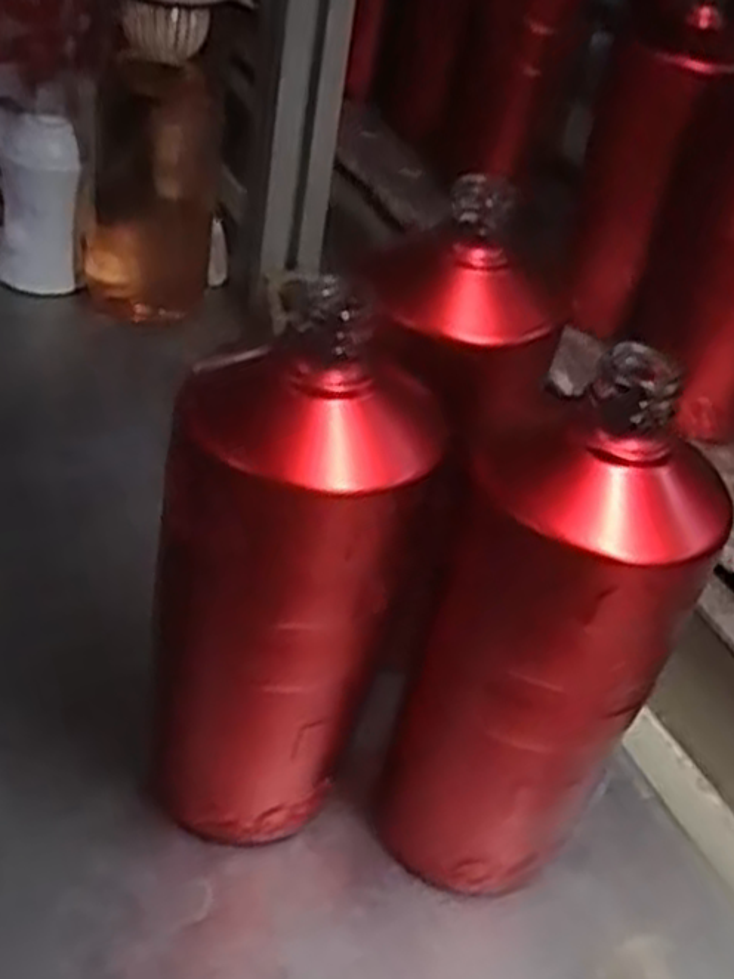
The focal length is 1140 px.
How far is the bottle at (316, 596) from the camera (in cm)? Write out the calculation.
Edge pixels: (353, 285), (183, 828)
Actual span ≈ 19.6 cm
Span in the image = √((353 - 183)² + (828 - 285)²) = 569 px
Depth = focal length × actual span / span in the image = 1140 × 19.6 / 569 = 39.3 cm
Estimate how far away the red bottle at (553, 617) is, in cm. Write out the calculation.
Edge pixels: (672, 362), (409, 870)
Actual span ≈ 19.6 cm
Span in the image = √((672 - 409)² + (870 - 362)²) = 572 px
Depth = focal length × actual span / span in the image = 1140 × 19.6 / 572 = 39.1 cm
